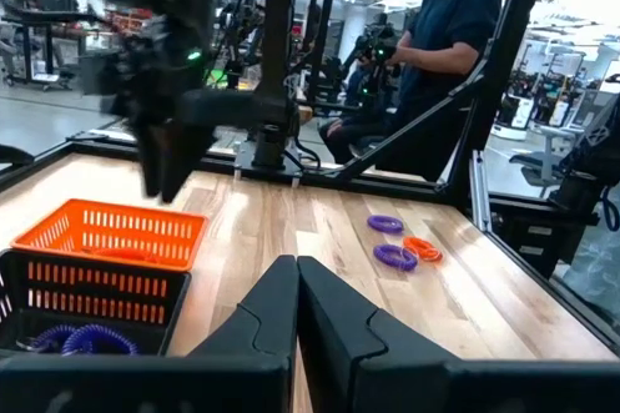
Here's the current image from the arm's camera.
In a list sorted by increasing x-coordinate, would an object exactly at the image centre come after or before the purple coil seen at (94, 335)?
After.
After flipping this image so left swaps with right, is the purple coil on the right or left?
Right.
